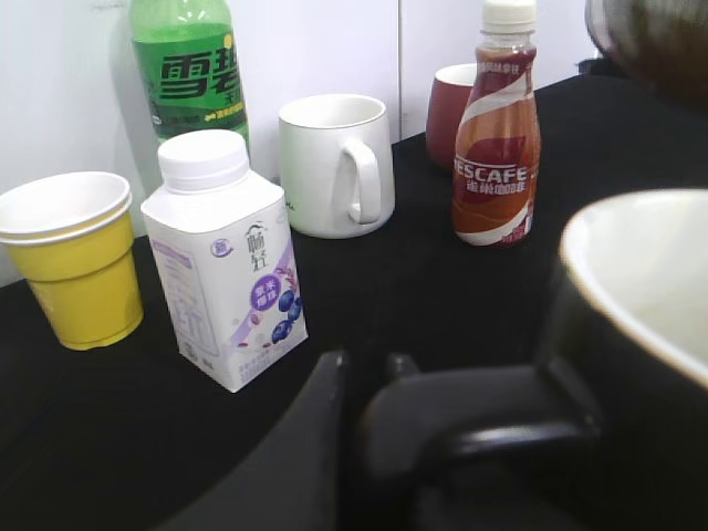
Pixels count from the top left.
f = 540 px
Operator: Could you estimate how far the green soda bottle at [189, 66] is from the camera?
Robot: about 32.3 cm
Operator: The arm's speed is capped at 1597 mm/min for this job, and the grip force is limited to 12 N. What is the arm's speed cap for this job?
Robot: The arm's speed is capped at 1597 mm/min.
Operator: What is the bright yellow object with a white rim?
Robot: Paper cups, apparently stacked
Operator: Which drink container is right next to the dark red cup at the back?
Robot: The Nescafe coffee bottle
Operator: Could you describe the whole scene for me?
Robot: Several drinks and cups stand on a black surface in front of a pale wall. There is a green soda bottle, a white carton with blueberries on it, a Nescafe bottle, a white mug, yellow paper cups and a dark red cup. Blurry dark and white shapes fill the foreground on the right.
